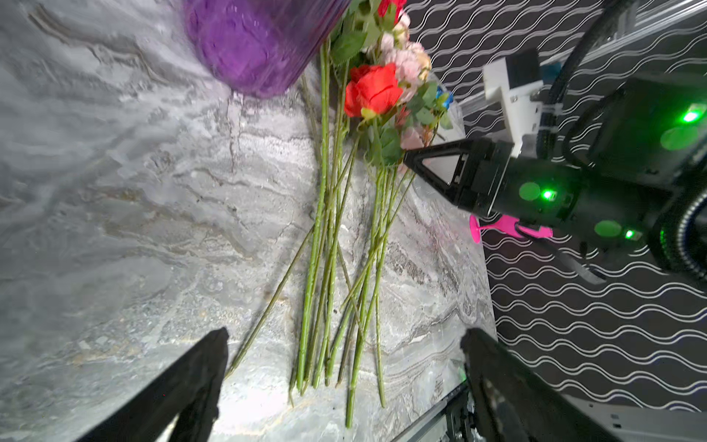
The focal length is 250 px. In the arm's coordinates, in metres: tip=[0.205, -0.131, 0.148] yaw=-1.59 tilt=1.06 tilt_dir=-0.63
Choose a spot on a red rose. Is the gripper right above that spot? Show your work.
Red rose: pixel (374, 93)
Spot straight below the gripper: (208, 324)
Gap right in the picture: about 0.112 m
Gap up in the picture: about 0.226 m
Picture right, in the arm's axes = (cos(yaw), sin(yaw)) = (cos(-1.59), sin(-1.59)) = (-0.019, -1.000)
Picture up, in the arm's axes = (-sin(yaw), cos(yaw)) = (1.000, -0.019)
Move = gap right * picture right + gap up * picture up = 0.112 * (-0.019, -1.000) + 0.226 * (1.000, -0.019) = (0.224, -0.116) m
Target = tip + move = (0.205, -0.131) + (0.224, -0.116) = (0.429, -0.247) m
Distance to move = sqrt(0.224^2 + (-0.116)^2) = 0.252 m
Lined up (within 0.02 m)? 0.252 >= 0.02, so no
